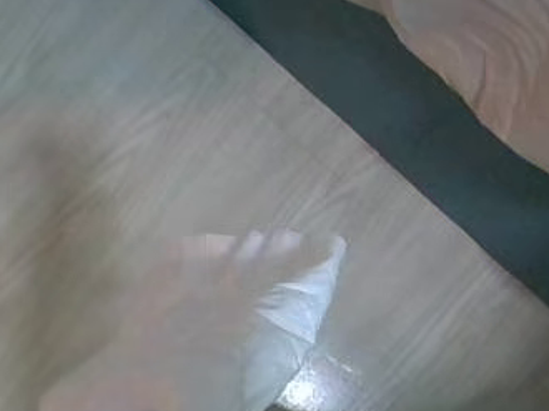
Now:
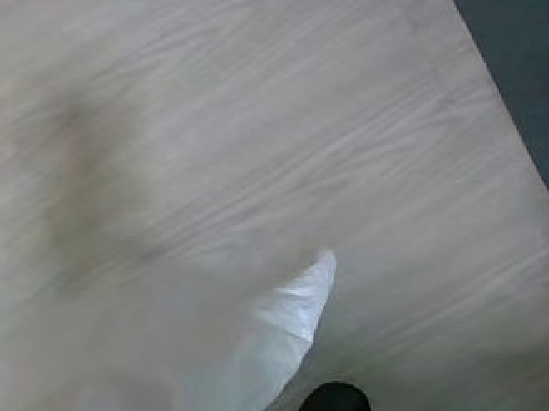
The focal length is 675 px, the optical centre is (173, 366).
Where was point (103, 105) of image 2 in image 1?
[28, 291]
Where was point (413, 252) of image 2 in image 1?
[354, 325]
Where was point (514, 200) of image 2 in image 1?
[431, 246]
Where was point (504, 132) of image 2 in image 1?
[399, 189]
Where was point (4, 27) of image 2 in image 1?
out of view
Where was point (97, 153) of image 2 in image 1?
[36, 335]
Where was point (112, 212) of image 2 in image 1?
[67, 382]
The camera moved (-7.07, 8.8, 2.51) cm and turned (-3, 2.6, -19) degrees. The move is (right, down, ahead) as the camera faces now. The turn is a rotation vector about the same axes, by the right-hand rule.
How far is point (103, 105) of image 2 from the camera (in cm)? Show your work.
Same point in image 1: (28, 291)
Lens distortion: small
Corrected for the turn = (28, 291) rotated by (3, -2.6, 19) degrees = (34, 205)
Disparity in y = 205 − 105 = 100 px
Pixels from centre = 205 − 366 = -161 px
Depth = (focal length × move down − pixels from centre × move ahead) ÷ disparity = (675 × 8.8 − (-161) × 2.51) ÷ 100 = (5940 − (-404.11)) ÷ 100 = 6344.11 ÷ 100 = 63.4 cm
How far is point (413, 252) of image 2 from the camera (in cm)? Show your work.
Same point in image 1: (354, 325)
Lens distortion: small
Corrected for the turn = (354, 325) rotated by (3, -2.6, 19) degrees = (332, 346)
Disparity in y = 346 − 252 = 94 px
Pixels from centre = 346 − 366 = -20 px
Depth = (focal length × move down − pixels from centre × move ahead) ÷ disparity = (675 × 8.8 − (-20) × 2.51) ÷ 94 = (5940 − (-50.2)) ÷ 94 = 5990.2 ÷ 94 = 63.7 cm
